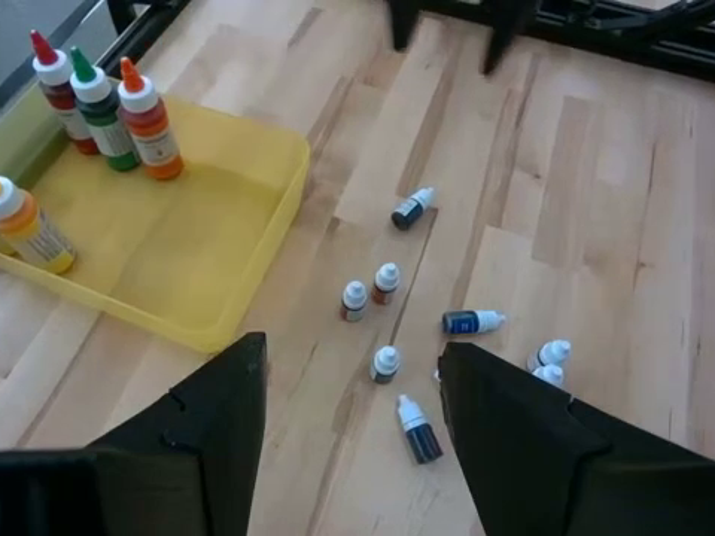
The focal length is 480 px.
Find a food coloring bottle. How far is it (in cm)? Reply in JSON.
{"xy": [97, 101], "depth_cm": 38.7}
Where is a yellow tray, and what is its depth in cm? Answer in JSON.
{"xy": [178, 240], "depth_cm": 42.2}
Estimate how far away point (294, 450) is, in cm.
34.2
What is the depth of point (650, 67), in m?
0.53
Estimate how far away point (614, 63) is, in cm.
53.7
